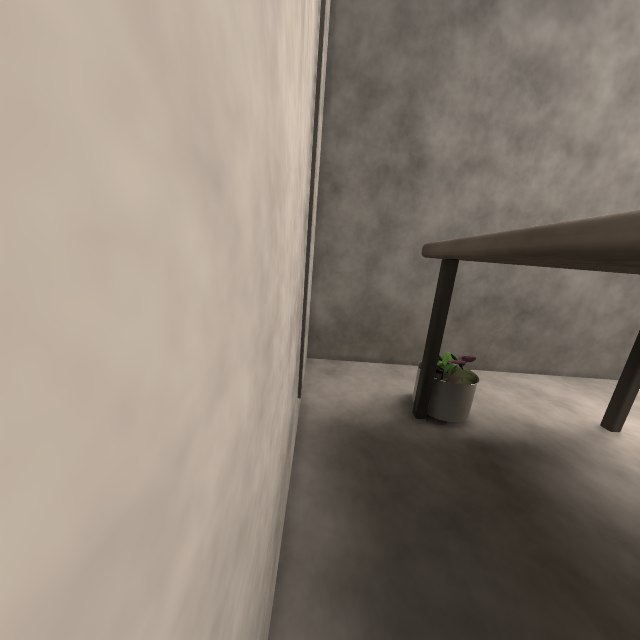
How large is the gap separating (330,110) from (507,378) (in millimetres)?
1988

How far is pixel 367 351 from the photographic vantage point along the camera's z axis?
1673mm

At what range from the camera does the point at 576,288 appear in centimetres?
156.5

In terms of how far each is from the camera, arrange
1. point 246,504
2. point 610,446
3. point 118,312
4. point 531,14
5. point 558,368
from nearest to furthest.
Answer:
point 118,312, point 246,504, point 610,446, point 531,14, point 558,368

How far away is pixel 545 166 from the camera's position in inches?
54.82

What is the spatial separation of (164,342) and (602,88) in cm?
237.1

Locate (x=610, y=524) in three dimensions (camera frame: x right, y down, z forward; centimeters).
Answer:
(84.1, 59.2, 69.1)

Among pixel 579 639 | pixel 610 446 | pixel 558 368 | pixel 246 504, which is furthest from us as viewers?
pixel 558 368

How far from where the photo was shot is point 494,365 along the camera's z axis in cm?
169.8

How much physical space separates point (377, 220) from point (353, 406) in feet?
3.58

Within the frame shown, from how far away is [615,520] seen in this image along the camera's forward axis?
2.311 feet

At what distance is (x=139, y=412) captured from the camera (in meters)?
0.06

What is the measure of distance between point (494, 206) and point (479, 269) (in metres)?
0.37

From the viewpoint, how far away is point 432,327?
3.289ft

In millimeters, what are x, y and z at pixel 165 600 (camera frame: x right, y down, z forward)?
(-53, 96, 82)

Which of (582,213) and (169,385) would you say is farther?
(582,213)

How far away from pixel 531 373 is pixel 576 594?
1531 mm

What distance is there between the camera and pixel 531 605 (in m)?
0.51

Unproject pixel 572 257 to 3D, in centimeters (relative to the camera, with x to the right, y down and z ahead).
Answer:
(50.9, -12.6, 48.2)

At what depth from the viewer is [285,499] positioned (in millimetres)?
623

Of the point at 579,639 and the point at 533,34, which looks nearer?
the point at 579,639

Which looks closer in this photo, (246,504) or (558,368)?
(246,504)

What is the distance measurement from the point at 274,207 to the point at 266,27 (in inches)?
4.12
